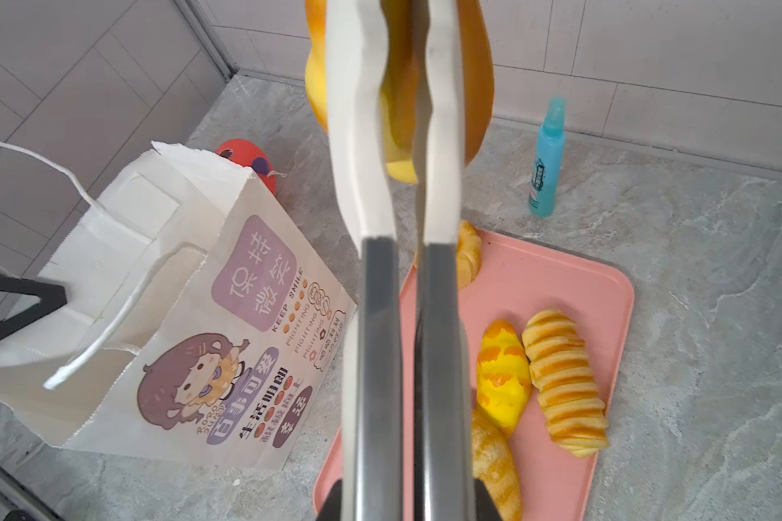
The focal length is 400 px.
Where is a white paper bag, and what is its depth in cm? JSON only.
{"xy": [180, 359], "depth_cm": 28.8}
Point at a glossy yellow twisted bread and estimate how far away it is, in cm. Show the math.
Pixel: (570, 401)
Opposite edges: (538, 392), (592, 374)
Span in the image = sqrt((592 - 538)^2 + (392 - 374)^2) = 57 px
Actual span: about 5.9 cm
Depth = focal length * actual span / span in the image = 400 * 5.9 / 57 = 41.4 cm
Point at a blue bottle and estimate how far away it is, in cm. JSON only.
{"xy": [550, 137], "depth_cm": 43.5}
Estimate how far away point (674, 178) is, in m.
0.535
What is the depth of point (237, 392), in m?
0.362
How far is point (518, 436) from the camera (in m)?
0.444
